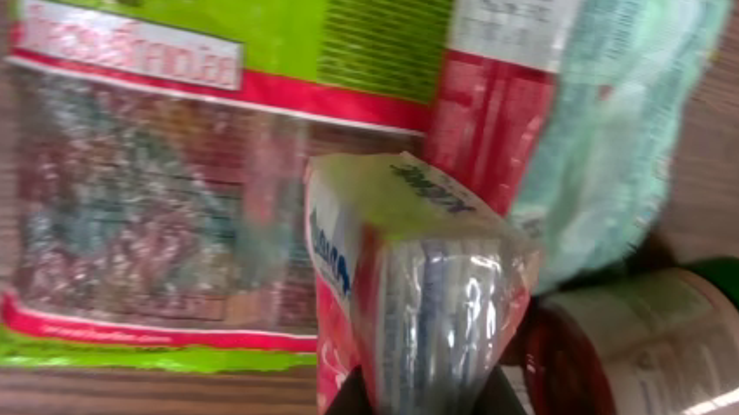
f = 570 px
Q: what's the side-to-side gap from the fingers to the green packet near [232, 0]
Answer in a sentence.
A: The side offset from the fingertips to the green packet near [232, 0] works out to 4.6 centimetres left.
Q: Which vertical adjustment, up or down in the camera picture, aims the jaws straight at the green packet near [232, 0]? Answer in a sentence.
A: In my own camera frame, to point at the green packet near [232, 0] I have to go up.
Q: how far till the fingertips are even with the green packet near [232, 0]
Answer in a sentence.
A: The axial distance from the jaws to the green packet near [232, 0] is 7.0 centimetres.
